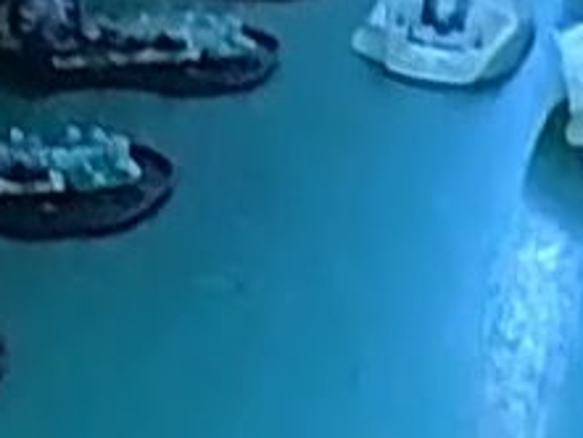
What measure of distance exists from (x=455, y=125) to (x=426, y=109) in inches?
0.74

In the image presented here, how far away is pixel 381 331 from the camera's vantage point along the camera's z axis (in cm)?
55.8

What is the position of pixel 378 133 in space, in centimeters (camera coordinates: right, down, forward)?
(3.2, -3.2, 70.3)

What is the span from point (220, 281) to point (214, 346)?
0.143ft

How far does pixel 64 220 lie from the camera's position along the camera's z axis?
58.8cm

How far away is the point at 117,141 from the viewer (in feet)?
2.081

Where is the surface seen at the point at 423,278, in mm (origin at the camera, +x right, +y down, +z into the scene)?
(41, 18, 590)

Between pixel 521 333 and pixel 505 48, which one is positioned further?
pixel 505 48

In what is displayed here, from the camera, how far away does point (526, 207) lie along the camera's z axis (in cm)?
65.6

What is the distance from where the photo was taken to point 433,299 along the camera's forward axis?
0.577 meters

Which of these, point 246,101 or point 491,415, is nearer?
point 491,415

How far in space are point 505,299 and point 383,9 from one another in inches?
8.34

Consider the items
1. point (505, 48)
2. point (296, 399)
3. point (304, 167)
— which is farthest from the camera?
point (505, 48)

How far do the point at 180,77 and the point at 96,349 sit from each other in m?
0.209

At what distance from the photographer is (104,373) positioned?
1.663 ft

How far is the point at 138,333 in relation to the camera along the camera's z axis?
0.529 metres

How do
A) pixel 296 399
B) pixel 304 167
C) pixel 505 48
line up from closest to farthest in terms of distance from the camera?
pixel 296 399 → pixel 304 167 → pixel 505 48

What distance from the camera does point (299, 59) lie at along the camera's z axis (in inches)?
29.38

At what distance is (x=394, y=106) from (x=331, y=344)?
200 mm

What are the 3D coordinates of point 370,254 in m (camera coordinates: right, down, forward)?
(0.025, 0.011, 0.607)

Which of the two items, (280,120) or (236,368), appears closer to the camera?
(236,368)

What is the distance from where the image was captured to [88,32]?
0.704m

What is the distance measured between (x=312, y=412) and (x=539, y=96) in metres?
0.246
